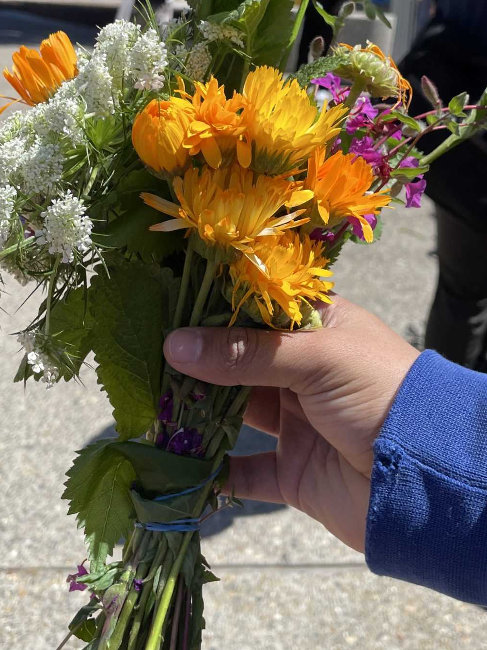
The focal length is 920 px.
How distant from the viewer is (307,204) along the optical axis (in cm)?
110

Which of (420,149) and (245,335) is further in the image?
(420,149)

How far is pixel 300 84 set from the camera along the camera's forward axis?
114 cm

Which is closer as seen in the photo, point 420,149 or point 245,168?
point 245,168

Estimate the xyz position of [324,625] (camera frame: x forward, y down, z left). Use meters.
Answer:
(2.57, 0.79, -0.22)

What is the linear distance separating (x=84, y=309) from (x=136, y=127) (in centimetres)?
27

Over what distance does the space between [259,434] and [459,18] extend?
1.73 metres

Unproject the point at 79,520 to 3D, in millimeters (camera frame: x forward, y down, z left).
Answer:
(1322, 268, 227)

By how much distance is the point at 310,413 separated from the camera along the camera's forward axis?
1.26m

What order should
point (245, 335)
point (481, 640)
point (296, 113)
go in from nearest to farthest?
point (296, 113) → point (245, 335) → point (481, 640)

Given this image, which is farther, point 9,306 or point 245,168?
point 9,306

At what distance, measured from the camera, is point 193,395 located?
1.30 meters

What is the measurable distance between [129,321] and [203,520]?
32 cm

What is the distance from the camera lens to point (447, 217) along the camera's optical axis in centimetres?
293

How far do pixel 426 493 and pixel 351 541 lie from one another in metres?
0.34

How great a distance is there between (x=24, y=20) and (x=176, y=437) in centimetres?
1658

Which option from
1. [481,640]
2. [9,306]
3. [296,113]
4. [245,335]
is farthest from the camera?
[9,306]

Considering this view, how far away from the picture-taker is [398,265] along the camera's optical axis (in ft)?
17.6

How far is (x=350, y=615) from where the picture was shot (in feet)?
8.56

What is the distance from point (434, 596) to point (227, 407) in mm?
1606

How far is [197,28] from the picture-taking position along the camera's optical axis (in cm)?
113

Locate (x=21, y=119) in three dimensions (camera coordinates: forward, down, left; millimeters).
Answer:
(1125, -255, 277)

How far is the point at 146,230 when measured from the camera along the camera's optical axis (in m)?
1.17
